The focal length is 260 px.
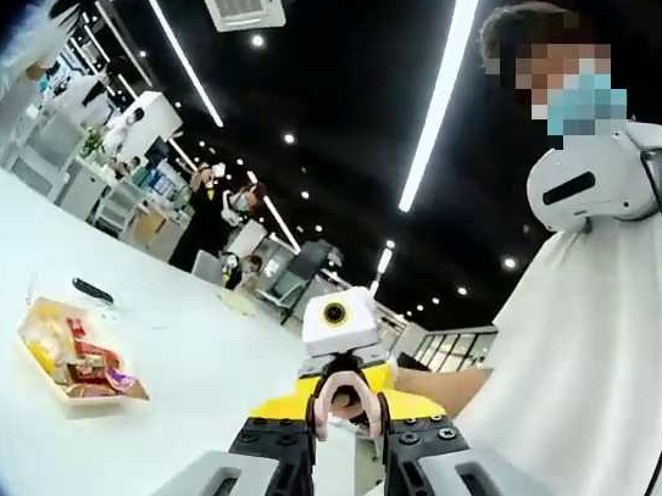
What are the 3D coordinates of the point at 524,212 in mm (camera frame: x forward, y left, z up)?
(2162, -2036, 430)

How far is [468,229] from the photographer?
3.002 metres

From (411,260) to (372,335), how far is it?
4515 millimetres

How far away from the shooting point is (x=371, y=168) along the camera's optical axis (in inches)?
126.76

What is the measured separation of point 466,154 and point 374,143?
1.059m

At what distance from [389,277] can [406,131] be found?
3.535 metres

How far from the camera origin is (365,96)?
2.260m

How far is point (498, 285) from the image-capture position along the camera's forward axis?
350.6 cm

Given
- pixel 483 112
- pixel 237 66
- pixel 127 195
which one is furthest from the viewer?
pixel 237 66

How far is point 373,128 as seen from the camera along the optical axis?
2.591 metres

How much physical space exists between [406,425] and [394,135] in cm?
282.3

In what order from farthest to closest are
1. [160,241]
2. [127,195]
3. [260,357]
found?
1. [160,241]
2. [127,195]
3. [260,357]

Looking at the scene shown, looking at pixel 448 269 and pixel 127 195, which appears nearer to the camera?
pixel 127 195

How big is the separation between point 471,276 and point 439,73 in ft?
11.084

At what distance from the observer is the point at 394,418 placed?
0.078 meters

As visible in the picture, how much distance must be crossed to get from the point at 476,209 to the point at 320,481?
3.003m

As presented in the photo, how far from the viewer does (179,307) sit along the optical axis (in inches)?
30.40

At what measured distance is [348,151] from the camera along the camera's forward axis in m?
3.172

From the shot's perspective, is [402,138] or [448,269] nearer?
[402,138]

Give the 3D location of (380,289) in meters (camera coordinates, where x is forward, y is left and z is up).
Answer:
(5.596, -1.105, -0.911)

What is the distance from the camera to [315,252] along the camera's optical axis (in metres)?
2.426

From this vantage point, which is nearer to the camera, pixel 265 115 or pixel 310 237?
pixel 265 115

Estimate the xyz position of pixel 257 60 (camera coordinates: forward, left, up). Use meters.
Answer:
(2.442, 0.902, 2.299)
